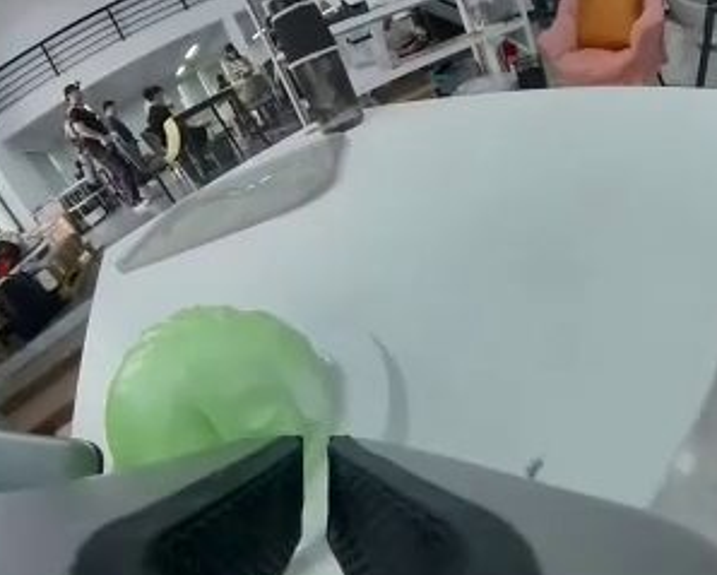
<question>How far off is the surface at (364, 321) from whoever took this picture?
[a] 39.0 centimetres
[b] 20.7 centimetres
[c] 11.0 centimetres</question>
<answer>[b] 20.7 centimetres</answer>
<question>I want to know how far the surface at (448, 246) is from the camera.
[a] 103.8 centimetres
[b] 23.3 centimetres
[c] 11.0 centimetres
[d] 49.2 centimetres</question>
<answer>[b] 23.3 centimetres</answer>
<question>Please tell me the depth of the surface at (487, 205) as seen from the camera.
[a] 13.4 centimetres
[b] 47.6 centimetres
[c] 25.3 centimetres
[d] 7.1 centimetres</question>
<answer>[c] 25.3 centimetres</answer>
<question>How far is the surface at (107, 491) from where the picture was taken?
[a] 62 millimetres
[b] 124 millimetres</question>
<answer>[a] 62 millimetres</answer>
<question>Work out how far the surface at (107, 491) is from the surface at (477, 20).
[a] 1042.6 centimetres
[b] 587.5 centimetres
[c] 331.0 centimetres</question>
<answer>[c] 331.0 centimetres</answer>
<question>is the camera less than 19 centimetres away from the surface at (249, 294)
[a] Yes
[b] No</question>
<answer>[b] No</answer>
